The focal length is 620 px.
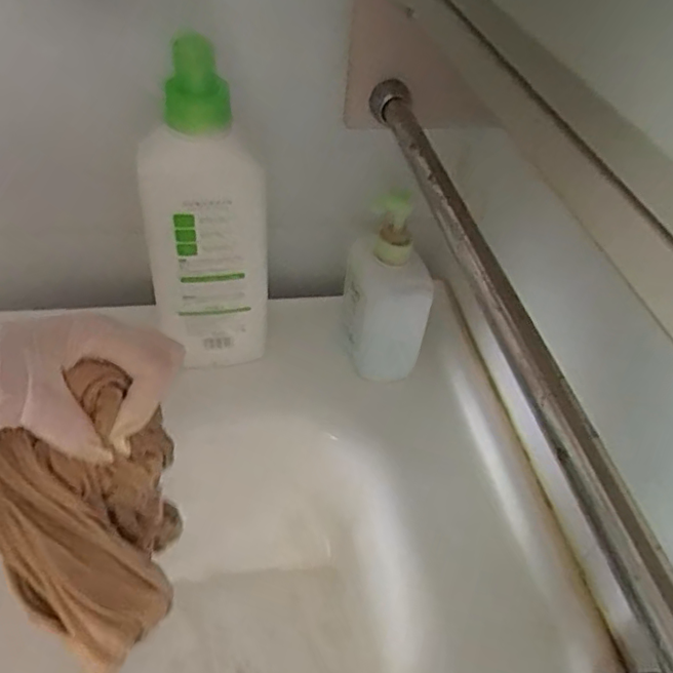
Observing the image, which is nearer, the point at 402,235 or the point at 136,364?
the point at 136,364

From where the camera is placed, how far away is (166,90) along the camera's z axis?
0.428 meters

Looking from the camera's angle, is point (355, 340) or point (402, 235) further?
point (355, 340)

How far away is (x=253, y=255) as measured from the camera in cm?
49.8

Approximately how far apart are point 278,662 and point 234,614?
0.054 metres

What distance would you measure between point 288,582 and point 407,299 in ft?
0.893

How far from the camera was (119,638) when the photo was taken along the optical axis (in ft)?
1.085

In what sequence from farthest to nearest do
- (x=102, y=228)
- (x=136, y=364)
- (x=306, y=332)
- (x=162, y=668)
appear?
(x=306, y=332)
(x=102, y=228)
(x=162, y=668)
(x=136, y=364)

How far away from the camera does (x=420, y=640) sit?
50.9 cm

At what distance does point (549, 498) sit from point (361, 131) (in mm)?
334

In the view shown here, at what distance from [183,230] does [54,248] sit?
167mm

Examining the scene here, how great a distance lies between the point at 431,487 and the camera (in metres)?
0.539

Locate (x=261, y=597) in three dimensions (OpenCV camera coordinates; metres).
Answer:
(-0.066, 0.228, 0.543)

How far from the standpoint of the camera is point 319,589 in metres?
0.545

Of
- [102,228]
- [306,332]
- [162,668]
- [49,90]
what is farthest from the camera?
[306,332]

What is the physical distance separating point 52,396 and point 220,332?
243 mm

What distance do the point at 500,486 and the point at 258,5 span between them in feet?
1.799

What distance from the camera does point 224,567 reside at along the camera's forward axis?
558 mm

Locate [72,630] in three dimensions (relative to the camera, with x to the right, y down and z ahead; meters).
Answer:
(-0.138, 0.154, 0.325)

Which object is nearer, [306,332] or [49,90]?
[49,90]

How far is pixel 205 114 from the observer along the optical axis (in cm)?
42.7

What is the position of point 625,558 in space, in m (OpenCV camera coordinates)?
(0.094, 0.072, 0.202)

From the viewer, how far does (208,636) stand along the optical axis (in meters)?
0.517
